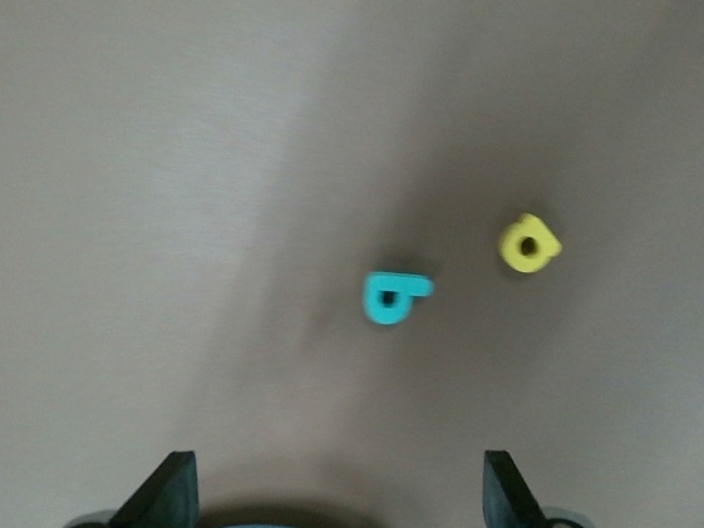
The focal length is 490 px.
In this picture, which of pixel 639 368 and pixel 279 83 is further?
pixel 639 368

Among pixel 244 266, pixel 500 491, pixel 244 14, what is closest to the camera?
pixel 500 491

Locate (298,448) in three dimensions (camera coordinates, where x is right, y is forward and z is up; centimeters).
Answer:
(-2.9, 26.5, -10.1)

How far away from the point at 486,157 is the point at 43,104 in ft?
0.667

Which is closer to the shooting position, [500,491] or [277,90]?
[500,491]

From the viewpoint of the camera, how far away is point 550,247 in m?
0.237

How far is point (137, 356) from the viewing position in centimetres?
25.1

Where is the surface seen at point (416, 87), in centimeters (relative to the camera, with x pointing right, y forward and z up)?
(3.0, 22.5, 8.1)

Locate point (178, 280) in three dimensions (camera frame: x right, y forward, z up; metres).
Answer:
(-0.085, 0.242, -0.008)

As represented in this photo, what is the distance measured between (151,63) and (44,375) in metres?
0.164

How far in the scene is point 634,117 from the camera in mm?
230

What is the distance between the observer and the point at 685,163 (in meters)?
0.235

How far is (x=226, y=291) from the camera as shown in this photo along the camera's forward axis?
0.802ft

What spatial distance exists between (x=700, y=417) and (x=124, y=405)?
12.63 inches

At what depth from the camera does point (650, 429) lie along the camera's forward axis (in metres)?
0.268

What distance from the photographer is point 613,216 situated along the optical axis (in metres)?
0.240

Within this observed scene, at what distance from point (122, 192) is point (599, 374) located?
0.263 meters

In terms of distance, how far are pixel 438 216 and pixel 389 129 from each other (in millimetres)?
48

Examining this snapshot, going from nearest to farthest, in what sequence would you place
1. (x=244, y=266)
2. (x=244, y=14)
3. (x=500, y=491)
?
(x=500, y=491) → (x=244, y=14) → (x=244, y=266)

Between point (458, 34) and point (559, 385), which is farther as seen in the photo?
point (559, 385)

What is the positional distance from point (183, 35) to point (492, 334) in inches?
8.06

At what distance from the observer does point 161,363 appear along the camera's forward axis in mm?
252

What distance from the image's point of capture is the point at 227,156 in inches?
9.05
